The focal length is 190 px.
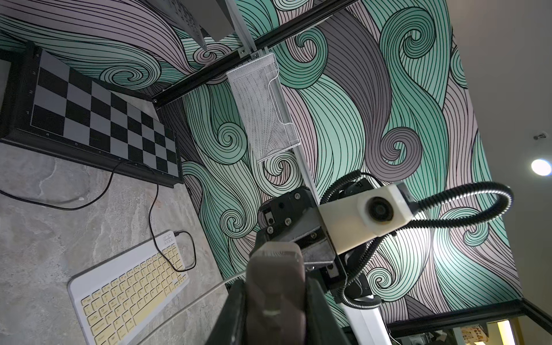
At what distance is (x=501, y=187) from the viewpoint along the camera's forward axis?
0.158 meters

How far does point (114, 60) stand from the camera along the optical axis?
1.598 ft

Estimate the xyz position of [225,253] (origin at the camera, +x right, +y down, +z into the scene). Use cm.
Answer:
(-18.9, 29.2, 78.2)

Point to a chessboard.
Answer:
(98, 119)

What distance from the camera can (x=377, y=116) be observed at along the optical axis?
625mm

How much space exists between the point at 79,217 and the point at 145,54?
40.3 cm

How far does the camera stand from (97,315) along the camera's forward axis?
0.339 meters

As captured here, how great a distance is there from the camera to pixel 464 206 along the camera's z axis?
62.7 cm

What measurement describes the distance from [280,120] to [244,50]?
9.88 inches

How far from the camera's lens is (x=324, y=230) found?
0.184 metres

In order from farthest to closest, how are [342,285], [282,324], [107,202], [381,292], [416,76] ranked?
[381,292] → [416,76] → [107,202] → [342,285] → [282,324]

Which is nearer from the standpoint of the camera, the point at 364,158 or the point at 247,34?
the point at 247,34

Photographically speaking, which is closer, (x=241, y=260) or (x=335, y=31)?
(x=335, y=31)

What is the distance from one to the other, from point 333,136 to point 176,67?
1.792 feet

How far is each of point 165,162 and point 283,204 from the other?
47.2cm

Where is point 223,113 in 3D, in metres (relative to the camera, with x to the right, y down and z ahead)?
(-0.176, -0.211, 0.700)

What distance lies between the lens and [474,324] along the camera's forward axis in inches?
24.55

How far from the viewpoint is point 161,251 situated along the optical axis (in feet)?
1.644
